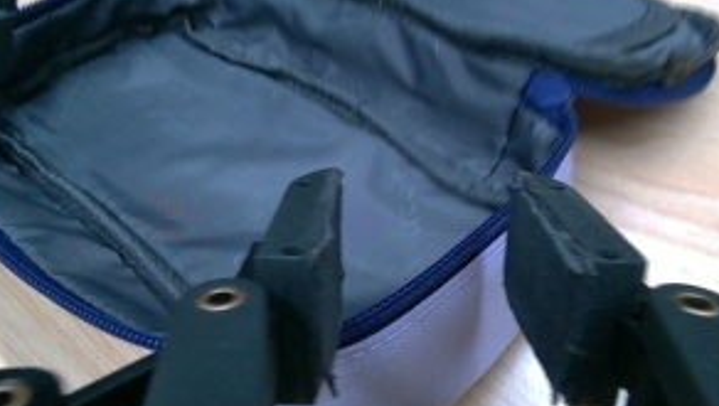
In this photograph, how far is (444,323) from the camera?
100mm

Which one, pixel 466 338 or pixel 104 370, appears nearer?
pixel 466 338

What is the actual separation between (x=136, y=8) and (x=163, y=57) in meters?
0.025

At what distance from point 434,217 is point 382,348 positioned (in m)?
0.079

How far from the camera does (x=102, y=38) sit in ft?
0.759

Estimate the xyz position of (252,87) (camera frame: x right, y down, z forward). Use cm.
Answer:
(-4.3, -4.7, 21.7)

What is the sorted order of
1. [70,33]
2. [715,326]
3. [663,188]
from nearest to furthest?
[715,326], [663,188], [70,33]

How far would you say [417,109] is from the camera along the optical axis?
189 mm

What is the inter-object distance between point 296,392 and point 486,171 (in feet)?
0.376

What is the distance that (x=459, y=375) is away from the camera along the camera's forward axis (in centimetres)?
11.7

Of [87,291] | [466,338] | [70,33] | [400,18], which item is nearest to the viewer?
[466,338]

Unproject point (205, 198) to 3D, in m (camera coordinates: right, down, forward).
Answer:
(-0.051, -0.002, 0.179)

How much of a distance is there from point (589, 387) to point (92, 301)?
0.392 ft

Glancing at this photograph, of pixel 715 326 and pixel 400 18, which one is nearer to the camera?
pixel 715 326

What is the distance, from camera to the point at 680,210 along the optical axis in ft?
0.536

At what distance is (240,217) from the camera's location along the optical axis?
6.78 inches

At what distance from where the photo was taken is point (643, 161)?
0.580ft

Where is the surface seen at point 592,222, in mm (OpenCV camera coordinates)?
(35, 3, 79)

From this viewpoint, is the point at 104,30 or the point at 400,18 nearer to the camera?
the point at 400,18

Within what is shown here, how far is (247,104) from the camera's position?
0.210 meters

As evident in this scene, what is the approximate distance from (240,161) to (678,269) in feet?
0.471

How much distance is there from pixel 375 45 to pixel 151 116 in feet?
0.295

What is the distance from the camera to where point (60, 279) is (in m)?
0.143
